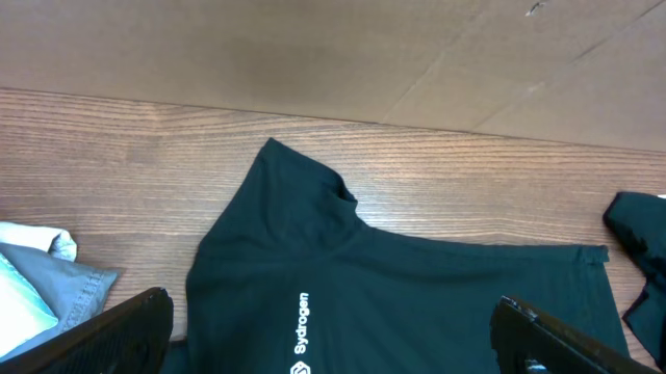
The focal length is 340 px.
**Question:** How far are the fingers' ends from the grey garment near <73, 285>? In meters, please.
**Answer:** 0.321 m.

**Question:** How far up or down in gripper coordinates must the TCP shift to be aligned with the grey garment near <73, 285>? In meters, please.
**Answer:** Down 0.141 m.

